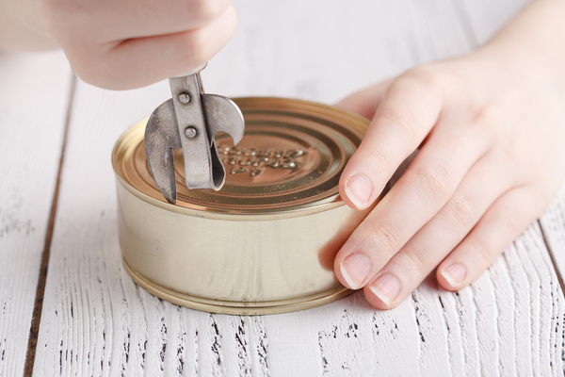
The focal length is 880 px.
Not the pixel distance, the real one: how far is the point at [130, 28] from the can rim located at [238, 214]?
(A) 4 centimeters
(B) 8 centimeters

B

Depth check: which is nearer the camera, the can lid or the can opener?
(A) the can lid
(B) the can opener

B

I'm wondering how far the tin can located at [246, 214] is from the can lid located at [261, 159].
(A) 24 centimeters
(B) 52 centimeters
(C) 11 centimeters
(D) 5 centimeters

D

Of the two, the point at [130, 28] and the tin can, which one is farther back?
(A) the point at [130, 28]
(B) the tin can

B

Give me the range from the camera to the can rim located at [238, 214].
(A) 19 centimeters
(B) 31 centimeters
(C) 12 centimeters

B

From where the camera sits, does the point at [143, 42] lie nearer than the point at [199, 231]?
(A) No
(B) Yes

B

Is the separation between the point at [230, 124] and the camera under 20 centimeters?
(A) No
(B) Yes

A

